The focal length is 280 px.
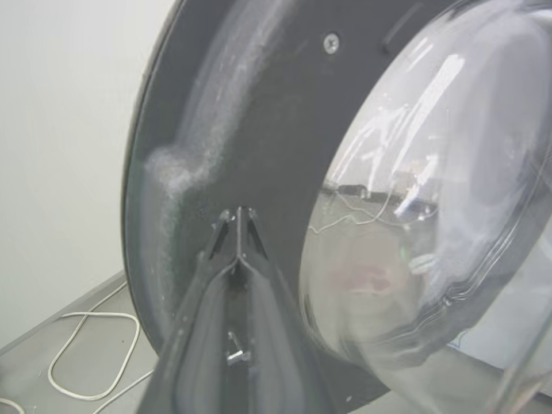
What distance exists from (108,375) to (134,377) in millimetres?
66

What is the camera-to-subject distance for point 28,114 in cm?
48.6

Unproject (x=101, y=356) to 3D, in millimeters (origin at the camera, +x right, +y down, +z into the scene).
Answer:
(-435, 375, 660)

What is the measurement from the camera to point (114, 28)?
0.53m

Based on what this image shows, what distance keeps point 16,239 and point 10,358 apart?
0.36 metres

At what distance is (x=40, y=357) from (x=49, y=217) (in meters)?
0.39

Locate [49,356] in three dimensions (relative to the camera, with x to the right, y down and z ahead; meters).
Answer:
(-0.586, 0.390, 0.662)

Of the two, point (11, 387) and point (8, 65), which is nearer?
point (8, 65)

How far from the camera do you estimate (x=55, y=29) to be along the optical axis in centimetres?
46.3

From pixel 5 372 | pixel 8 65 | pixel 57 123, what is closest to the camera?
pixel 8 65

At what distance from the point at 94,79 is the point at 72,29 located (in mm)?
96

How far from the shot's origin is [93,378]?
2.016ft

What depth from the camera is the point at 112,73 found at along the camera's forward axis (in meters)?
0.56

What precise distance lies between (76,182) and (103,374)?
455mm

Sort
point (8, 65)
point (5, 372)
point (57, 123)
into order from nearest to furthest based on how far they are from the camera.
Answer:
point (8, 65), point (57, 123), point (5, 372)

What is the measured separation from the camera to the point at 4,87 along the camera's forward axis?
0.45 m

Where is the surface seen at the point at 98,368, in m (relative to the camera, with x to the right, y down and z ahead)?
(-0.425, 0.391, 0.632)

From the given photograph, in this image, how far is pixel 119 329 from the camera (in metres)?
0.72

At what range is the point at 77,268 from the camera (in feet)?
2.19

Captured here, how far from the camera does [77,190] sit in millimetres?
601

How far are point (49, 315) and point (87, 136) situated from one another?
482 millimetres

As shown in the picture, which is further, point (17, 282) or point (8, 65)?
point (17, 282)

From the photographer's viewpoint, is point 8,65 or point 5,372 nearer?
point 8,65
